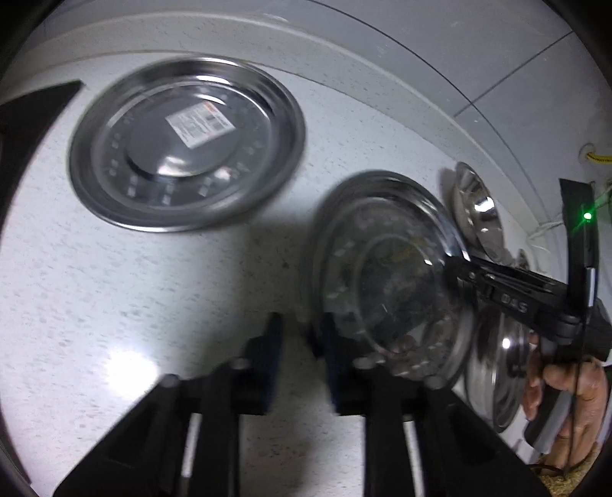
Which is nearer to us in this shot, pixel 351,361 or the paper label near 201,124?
The closer one is pixel 351,361.

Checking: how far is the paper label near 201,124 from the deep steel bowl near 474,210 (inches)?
Close to 11.9 inches.

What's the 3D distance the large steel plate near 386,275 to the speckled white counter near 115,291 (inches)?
Straight line: 6.8 inches.

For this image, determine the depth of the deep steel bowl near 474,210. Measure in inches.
It's 9.1 inches away.

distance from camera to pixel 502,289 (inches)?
About 4.8 inches.

